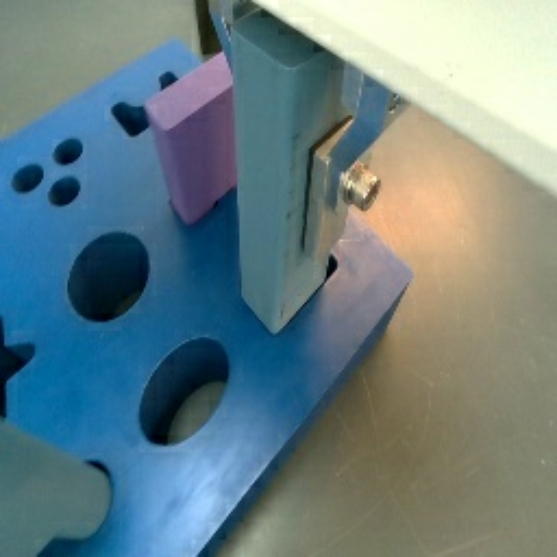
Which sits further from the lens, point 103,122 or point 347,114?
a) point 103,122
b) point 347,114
a)
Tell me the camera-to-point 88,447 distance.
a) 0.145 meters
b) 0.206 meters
a)
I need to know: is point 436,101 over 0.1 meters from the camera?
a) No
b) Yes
a)
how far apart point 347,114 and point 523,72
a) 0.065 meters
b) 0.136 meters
a)
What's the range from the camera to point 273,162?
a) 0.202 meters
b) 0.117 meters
b)
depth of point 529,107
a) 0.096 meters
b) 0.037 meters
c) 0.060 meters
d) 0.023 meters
c)
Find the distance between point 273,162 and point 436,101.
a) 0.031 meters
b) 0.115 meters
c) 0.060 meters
c)
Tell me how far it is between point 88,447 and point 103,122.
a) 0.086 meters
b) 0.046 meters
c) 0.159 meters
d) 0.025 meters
c)
